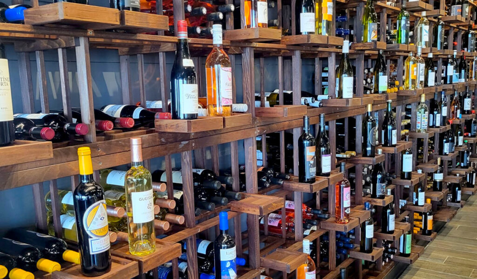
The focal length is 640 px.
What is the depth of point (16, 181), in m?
1.540
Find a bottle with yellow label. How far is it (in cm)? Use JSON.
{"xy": [91, 220], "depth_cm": 157.3}
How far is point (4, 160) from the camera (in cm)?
140.9
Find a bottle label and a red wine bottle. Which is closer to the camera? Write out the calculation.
Bottle label: at (97, 227), depth: about 158.0 cm
Red wine bottle: at (183, 79), depth: about 184.4 cm
Compare the depths: 158.0 < 184.4
Closer: bottle label
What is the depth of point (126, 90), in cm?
207.1
